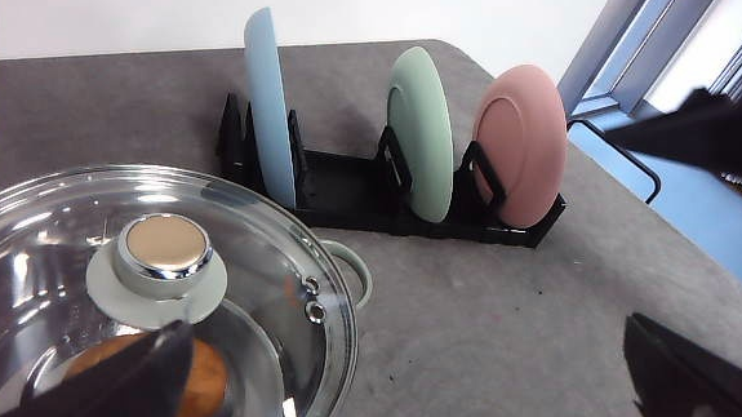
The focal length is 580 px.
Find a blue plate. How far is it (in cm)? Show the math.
Location: (271, 102)
Endpoints: (251, 112), (286, 108)
Span in the image = √((286 − 251)² + (112 − 108)²) = 35 px
Physical span ≈ 3.1 cm
Depth = focal length × physical span ÷ span in the image = 580 × 3.1 ÷ 35 = 51.4 cm
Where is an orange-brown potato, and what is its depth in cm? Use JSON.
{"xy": [199, 384], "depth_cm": 36.2}
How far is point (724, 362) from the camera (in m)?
0.090
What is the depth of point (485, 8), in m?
1.252
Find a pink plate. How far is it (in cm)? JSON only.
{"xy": [523, 141], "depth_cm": 66.6}
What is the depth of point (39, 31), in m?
0.666
